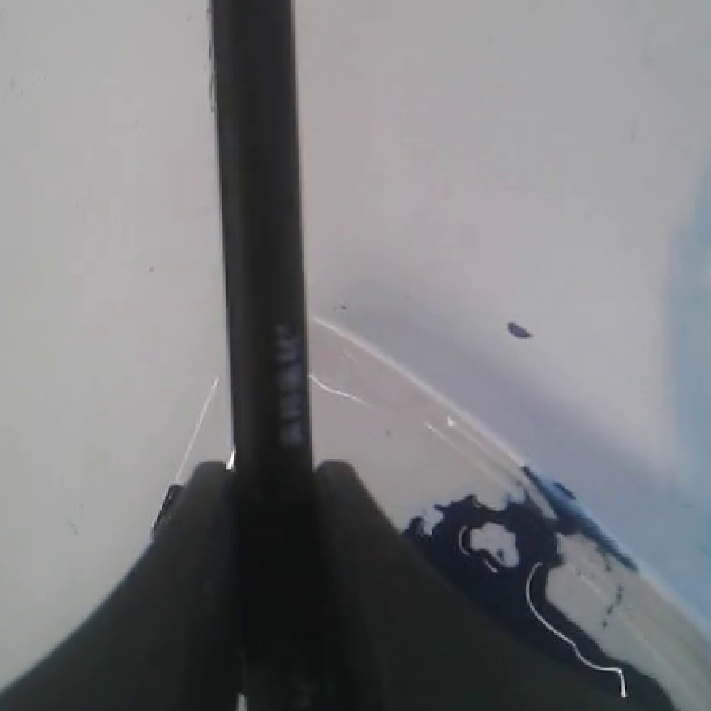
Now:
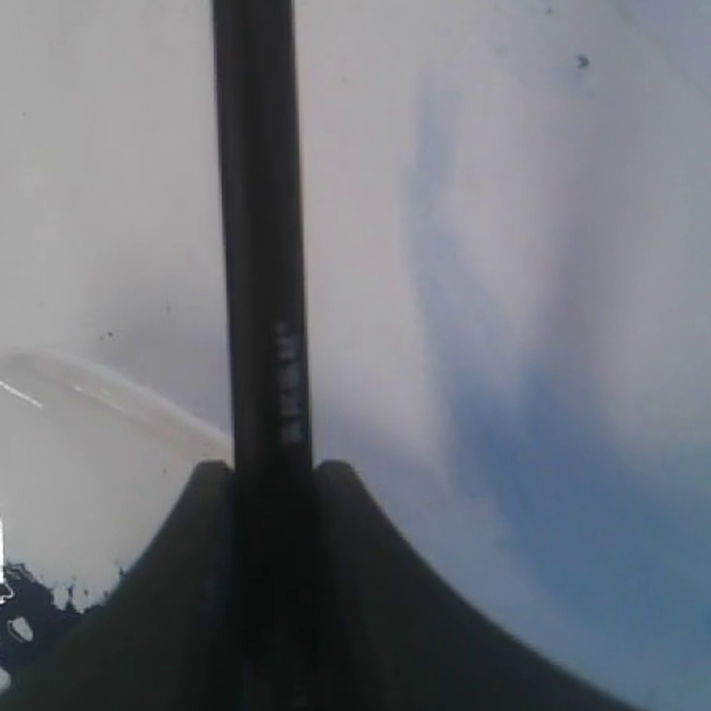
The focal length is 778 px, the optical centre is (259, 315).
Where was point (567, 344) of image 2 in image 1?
out of view
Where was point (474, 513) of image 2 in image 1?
[678, 528]
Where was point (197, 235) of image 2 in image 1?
[448, 249]
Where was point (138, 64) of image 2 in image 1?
[416, 93]
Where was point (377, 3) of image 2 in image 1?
[671, 93]
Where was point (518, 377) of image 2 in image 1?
out of view
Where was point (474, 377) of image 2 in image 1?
[701, 419]
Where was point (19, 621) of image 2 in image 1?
hidden
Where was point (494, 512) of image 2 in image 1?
[697, 530]
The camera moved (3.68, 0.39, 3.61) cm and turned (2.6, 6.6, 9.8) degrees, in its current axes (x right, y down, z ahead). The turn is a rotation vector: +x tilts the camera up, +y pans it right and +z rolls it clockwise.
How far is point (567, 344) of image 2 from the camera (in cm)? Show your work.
Match in image 1: out of view, so can't triangulate
Depth: about 11.7 cm
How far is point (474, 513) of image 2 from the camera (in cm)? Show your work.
Match in image 1: (678, 528)
Lens distortion: small
Without the rotation = (678, 528) rotated by (-2.6, -6.6, -9.8) degrees = (604, 489)
Shift in x = 604 - 474 = 130 px
Pixels from centre = 604 - 259 = 345 px
Depth = (focal length * move right - pixels from centre * move ahead) / shift = (778 * 3.68 - 345 * 3.61) / 130 = (2863.04 - 1245.45) / 130 = 1617.59 / 130 = 12.4 cm
